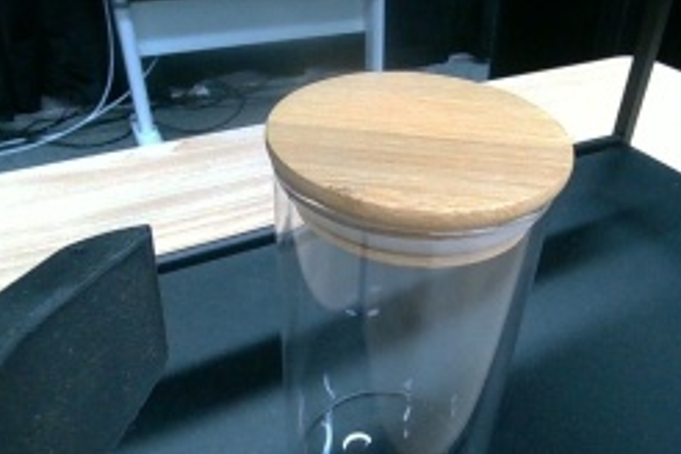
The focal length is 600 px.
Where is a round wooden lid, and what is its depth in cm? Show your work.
Pixel: (424, 153)
Edges: (269, 153), (571, 153)
Apparent span = 571 - 269 = 302 px
Real span ≈ 6.4 cm
Distance = focal length × real span / apparent span = 600 × 6.4 / 302 = 12.7 cm
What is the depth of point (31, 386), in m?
0.063
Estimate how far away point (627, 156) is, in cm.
40.1
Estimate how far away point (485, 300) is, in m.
0.130
